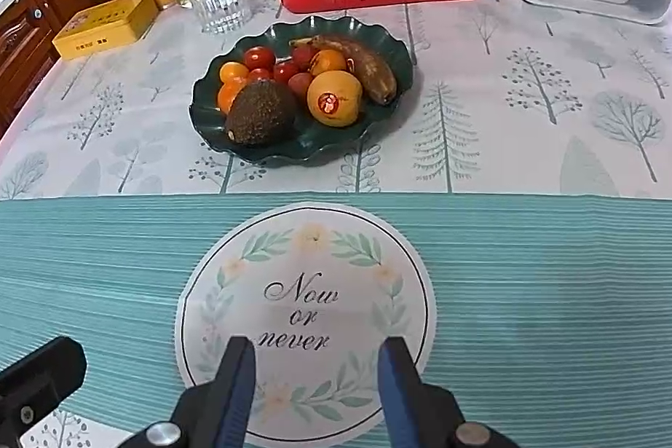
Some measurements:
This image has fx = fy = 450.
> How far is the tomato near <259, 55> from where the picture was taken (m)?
Close to 0.486 m.
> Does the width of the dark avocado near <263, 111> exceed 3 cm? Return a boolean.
true
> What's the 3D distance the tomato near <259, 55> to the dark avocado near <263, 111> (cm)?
Best guess: 13.5 cm.
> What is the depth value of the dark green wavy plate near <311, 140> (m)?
It's 0.425 m away.
